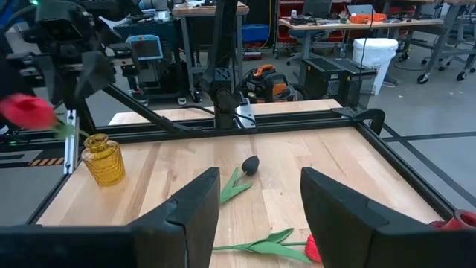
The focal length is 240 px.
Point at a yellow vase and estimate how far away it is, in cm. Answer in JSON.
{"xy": [101, 155], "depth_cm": 47.8}
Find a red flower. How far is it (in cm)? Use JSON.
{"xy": [311, 251], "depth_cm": 35.3}
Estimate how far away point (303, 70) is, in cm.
248.7
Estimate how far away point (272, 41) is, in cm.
437.3
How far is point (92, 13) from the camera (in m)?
0.407
